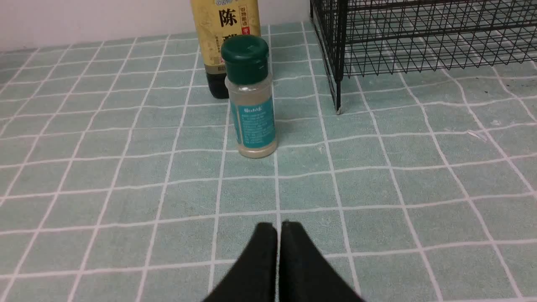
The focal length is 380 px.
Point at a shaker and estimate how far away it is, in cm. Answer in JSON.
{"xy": [251, 96], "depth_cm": 29.9}
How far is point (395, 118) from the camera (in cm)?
37.1
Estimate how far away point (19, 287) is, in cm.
26.4
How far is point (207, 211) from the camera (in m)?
0.303
